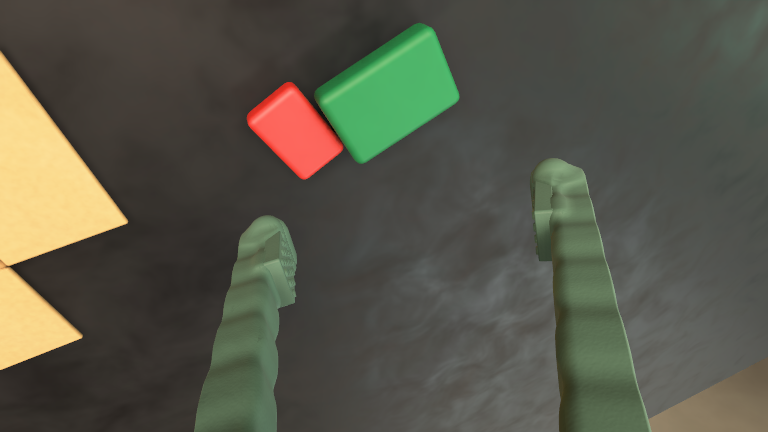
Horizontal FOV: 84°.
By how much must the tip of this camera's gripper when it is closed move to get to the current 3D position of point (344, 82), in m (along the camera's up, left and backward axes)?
(0.086, 0.035, -0.100)

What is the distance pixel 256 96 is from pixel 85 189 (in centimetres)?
12.4

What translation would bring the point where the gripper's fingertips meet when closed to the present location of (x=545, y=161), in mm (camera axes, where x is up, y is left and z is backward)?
(19, -49, 21)

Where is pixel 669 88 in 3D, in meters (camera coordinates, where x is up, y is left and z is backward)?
(0.122, -0.272, -0.404)

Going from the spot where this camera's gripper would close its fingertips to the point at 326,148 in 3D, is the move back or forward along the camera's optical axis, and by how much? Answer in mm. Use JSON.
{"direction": "forward", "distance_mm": 124}

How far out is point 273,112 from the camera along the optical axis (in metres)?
0.271

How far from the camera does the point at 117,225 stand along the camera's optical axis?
0.291 meters

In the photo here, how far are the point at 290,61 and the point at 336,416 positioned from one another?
417 millimetres

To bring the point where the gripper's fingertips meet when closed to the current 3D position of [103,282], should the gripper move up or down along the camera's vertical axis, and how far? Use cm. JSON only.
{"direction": "down", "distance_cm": 5.0}

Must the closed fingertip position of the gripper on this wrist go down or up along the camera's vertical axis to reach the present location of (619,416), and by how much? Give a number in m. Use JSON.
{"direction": "down", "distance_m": 0.030}

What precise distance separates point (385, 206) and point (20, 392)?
332 mm

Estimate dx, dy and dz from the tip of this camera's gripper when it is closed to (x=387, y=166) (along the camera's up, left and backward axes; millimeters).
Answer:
(40, 7, -171)

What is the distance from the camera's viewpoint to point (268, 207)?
0.328 metres

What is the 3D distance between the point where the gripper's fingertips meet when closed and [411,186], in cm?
19.2

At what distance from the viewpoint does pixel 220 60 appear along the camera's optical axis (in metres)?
0.261

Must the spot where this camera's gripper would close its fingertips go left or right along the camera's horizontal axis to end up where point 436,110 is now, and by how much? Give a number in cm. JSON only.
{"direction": "right", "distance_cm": 2.8}

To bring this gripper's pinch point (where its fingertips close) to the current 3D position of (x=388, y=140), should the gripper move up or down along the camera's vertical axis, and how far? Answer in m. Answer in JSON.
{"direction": "up", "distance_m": 0.053}

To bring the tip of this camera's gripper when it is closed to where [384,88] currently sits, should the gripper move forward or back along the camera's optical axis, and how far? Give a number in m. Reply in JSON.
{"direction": "forward", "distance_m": 0.107}

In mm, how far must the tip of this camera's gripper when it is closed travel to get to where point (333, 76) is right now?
157

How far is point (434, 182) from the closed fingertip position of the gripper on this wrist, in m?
0.201
